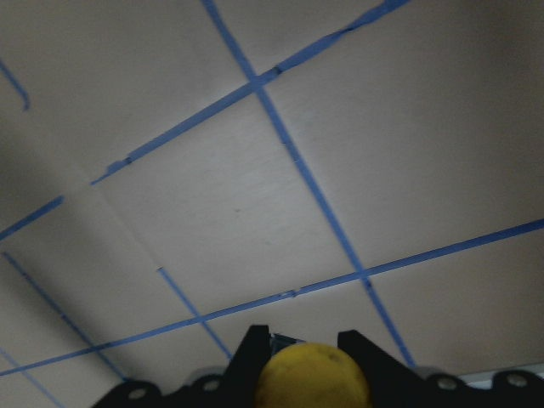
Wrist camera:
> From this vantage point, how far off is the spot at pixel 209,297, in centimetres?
53.0 cm
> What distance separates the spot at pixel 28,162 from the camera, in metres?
0.489 m
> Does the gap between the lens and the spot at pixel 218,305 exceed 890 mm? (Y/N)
N
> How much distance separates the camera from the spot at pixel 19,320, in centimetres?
68.2 cm
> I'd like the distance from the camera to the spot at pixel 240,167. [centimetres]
41.5 cm
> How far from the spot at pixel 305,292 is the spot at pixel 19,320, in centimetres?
52.6 cm
